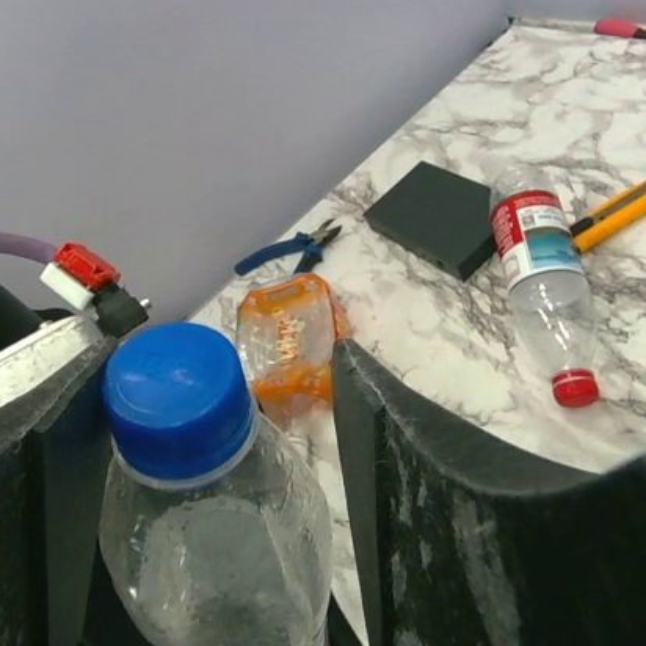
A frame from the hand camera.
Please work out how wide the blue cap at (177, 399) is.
2.8 cm
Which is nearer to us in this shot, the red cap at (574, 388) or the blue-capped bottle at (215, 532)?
The blue-capped bottle
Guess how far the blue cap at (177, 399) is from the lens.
12.2 cm
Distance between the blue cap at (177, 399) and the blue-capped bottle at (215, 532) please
3.9 cm
